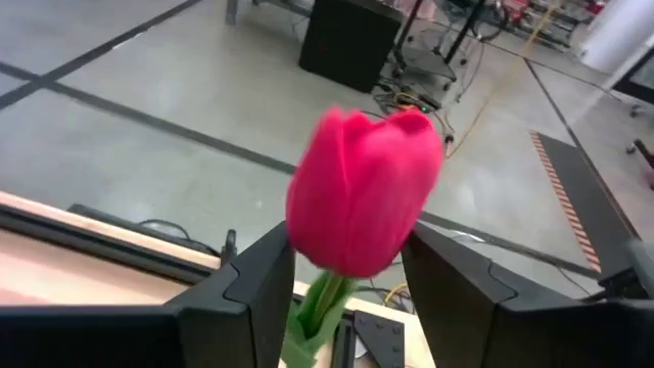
lateral and vertical end effector move to the green stem ... left by 10 millimeters, then down by 14 millimeters
